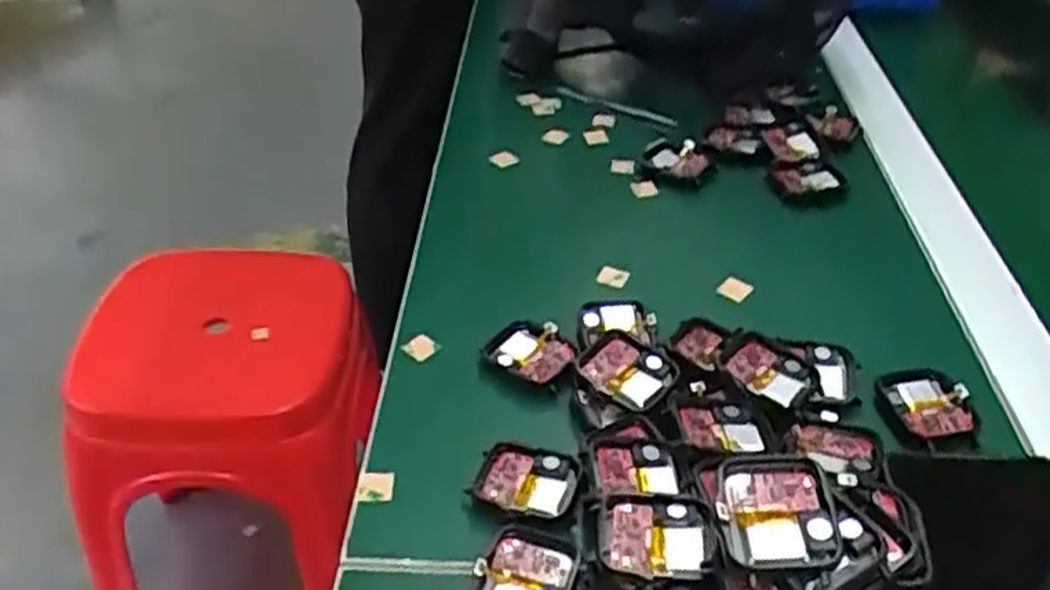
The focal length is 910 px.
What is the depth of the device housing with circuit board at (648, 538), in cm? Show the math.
Edge pixels: (596, 538), (716, 538)
True size ≈ 4.4 cm
Size in pixels = 716 - 596 = 120 px
Distance from the camera = focal length · true size / size in pixels = 910 · 4.4 / 120 = 33.4 cm
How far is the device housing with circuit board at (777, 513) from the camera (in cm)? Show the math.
Edge pixels: (715, 511), (835, 511)
True size ≈ 4.0 cm
Size in pixels = 835 - 715 = 120 px
Distance from the camera = focal length · true size / size in pixels = 910 · 4.0 / 120 = 30.3 cm
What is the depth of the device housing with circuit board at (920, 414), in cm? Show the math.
Edge pixels: (879, 409), (974, 409)
True size ≈ 4.4 cm
Size in pixels = 974 - 879 = 95 px
Distance from the camera = focal length · true size / size in pixels = 910 · 4.4 / 95 = 42.1 cm
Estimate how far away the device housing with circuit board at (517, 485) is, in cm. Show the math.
Edge pixels: (478, 471), (576, 493)
True size ≈ 4.3 cm
Size in pixels = √((576 - 478)² + (493 - 471)²) = 100 px
Distance from the camera = focal length · true size / size in pixels = 910 · 4.3 / 100 = 39.1 cm
